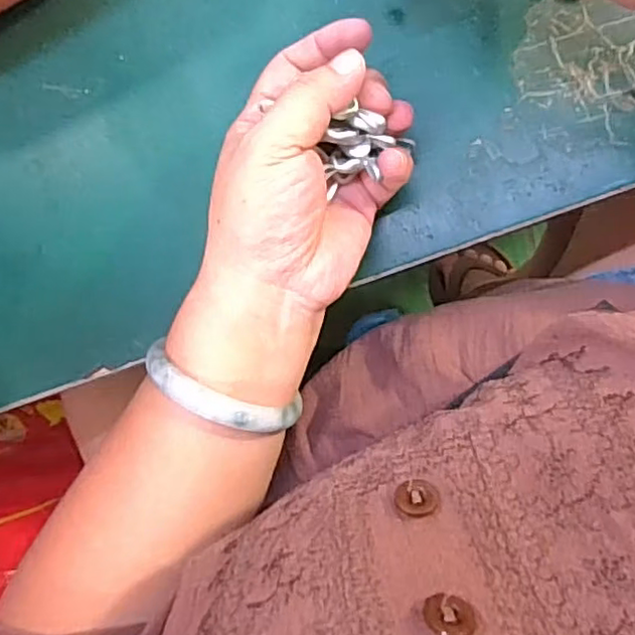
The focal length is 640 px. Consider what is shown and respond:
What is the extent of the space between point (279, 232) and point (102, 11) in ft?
0.649

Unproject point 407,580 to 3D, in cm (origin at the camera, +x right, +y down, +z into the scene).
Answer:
(2.3, 6.5, 17.0)

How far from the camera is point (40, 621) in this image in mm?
261

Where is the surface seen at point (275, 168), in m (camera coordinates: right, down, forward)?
(-0.015, -0.056, 0.231)

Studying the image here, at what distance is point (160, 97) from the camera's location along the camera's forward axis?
33.0cm

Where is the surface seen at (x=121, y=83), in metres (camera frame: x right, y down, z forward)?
(-0.104, -0.127, 0.333)

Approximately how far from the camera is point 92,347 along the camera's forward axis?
34.0 cm

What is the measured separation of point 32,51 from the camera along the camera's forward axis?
0.347 meters

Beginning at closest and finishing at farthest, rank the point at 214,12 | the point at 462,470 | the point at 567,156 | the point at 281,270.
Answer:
the point at 462,470, the point at 281,270, the point at 567,156, the point at 214,12

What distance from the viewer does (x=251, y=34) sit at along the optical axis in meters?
0.319

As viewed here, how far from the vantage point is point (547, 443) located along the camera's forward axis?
0.610 ft

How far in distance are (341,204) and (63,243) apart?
15.8cm

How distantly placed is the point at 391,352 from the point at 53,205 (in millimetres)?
195

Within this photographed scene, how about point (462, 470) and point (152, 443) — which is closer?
point (462, 470)

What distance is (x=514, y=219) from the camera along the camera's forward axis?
29.8 centimetres

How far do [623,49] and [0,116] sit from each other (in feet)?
1.075

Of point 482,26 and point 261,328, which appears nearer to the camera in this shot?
point 261,328

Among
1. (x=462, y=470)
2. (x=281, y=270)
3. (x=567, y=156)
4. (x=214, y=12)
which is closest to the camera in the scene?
(x=462, y=470)

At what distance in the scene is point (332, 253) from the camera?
0.844 ft

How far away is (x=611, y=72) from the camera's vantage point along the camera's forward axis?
28.5 cm

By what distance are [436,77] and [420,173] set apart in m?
0.049

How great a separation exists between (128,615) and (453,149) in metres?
0.237

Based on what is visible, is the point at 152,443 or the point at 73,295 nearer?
the point at 152,443
